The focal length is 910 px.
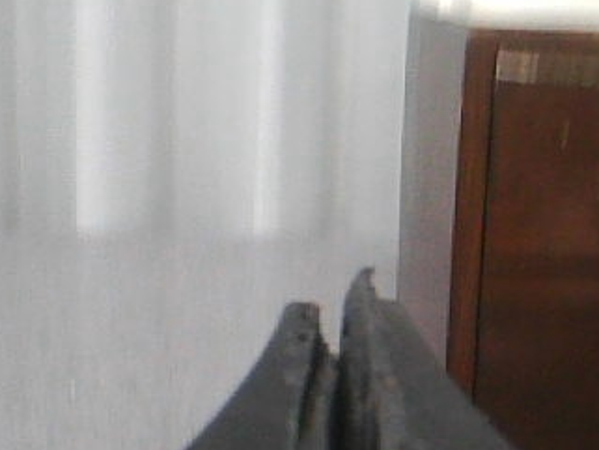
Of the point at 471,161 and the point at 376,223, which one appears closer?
the point at 471,161

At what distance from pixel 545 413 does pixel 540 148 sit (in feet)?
0.375

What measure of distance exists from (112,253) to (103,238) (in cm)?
4.8

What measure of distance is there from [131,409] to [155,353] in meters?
0.075

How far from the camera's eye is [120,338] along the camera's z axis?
597 millimetres

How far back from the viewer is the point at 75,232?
841 millimetres

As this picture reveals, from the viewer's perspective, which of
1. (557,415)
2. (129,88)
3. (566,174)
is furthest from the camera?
(129,88)

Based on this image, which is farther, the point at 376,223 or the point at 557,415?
the point at 376,223

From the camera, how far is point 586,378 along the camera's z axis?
384 millimetres

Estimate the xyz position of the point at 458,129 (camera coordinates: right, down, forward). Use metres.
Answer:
(0.064, -0.038, 0.366)

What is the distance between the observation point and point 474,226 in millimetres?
370

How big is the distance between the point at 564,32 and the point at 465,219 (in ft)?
0.274

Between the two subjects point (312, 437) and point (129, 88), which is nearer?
point (312, 437)

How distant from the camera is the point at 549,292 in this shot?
37.5cm

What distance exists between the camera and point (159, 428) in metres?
0.480

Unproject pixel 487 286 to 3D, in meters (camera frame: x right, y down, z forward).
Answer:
(0.078, 0.025, 0.376)

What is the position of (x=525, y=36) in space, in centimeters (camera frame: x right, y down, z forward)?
(8.8, -7.3, 34.9)

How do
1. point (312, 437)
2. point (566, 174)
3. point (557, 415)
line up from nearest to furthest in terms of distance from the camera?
point (312, 437) < point (566, 174) < point (557, 415)

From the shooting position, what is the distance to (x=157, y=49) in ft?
2.590

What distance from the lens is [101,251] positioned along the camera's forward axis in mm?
791

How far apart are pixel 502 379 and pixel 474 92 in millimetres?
122

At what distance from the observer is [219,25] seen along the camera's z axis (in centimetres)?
78.2

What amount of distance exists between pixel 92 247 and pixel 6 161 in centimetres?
11.5
